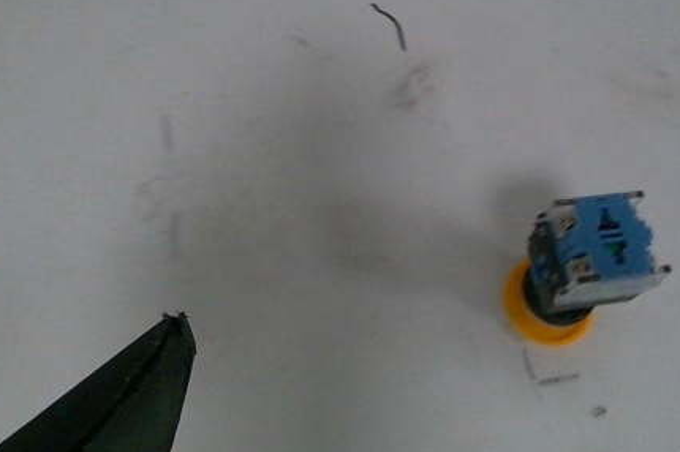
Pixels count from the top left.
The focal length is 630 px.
Operator: Looking at the image, is the yellow cap at x=538, y=331 situated on the gripper's left or right?
a. left
b. right
Robot: b
Operator: wrist camera vertical offset from the tool axis to the yellow cap at x=538, y=331
a. 4.3 inches down
b. 4.3 inches up
Robot: a
Operator: Can you tell how far the yellow cap at x=538, y=331 is from the camera?
a. 10.1 inches
b. 18.1 inches
Robot: a
